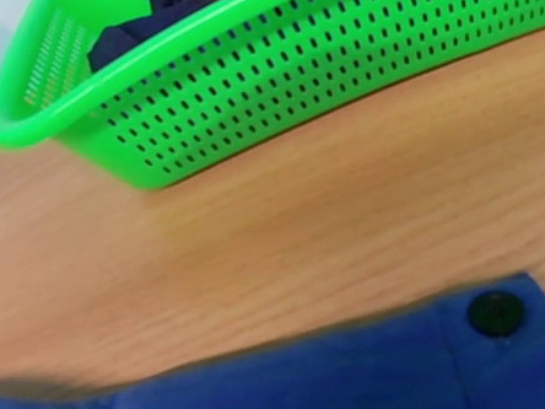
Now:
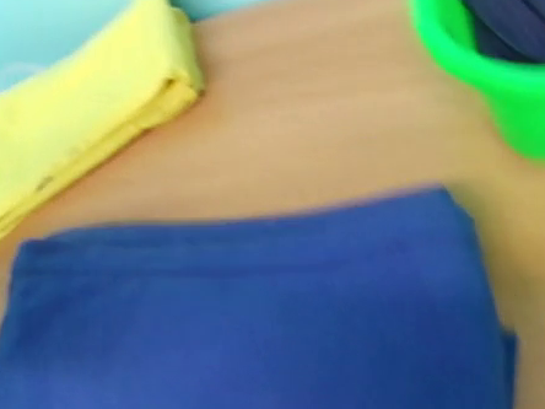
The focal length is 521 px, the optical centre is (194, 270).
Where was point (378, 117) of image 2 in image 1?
[40, 203]
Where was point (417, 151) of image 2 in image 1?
[63, 222]
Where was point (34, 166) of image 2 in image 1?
out of view
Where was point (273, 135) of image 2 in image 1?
out of view
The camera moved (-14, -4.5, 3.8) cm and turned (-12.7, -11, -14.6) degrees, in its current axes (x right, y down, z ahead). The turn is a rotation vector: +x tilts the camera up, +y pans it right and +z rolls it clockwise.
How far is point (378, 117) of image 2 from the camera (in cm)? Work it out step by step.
In image 1: (40, 203)
Lens distortion: too large to triangulate
Estimated depth ≈ 31.9 cm
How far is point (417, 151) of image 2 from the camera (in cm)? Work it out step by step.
In image 1: (63, 222)
Lens distortion: too large to triangulate
Estimated depth ≈ 29.0 cm
